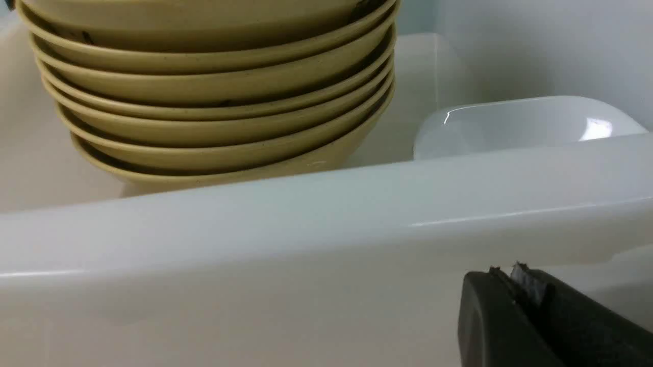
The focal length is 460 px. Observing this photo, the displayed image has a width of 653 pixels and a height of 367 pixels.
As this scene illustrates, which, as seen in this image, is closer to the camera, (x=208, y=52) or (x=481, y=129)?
(x=208, y=52)

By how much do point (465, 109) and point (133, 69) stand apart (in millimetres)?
169

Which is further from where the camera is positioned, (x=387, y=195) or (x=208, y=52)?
(x=208, y=52)

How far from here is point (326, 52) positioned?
0.700 feet

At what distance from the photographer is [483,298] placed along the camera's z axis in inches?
4.00

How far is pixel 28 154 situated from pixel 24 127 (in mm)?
15

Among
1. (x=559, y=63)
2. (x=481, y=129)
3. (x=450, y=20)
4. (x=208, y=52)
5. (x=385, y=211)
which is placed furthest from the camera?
(x=450, y=20)

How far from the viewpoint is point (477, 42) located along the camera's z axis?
0.47 metres

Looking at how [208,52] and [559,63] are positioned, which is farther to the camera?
[559,63]

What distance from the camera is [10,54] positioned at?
264 millimetres

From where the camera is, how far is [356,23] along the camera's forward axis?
0.697 feet

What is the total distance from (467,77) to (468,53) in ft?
0.10

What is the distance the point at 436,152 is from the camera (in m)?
0.24

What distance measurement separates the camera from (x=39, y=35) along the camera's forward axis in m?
0.21

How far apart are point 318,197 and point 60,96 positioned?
0.544 feet

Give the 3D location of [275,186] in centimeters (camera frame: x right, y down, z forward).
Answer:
(-1.5, -0.1, 13.1)

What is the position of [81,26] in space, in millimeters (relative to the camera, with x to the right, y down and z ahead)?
(-103, -68, 192)

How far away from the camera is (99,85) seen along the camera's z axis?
0.684ft

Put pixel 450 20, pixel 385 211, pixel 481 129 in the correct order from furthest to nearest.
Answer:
pixel 450 20 → pixel 481 129 → pixel 385 211

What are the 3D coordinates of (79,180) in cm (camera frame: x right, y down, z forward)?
(-16.1, -0.6, 29.9)

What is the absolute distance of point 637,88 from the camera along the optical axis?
26.3cm

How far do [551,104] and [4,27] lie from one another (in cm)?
31.8

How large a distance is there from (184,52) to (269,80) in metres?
0.04
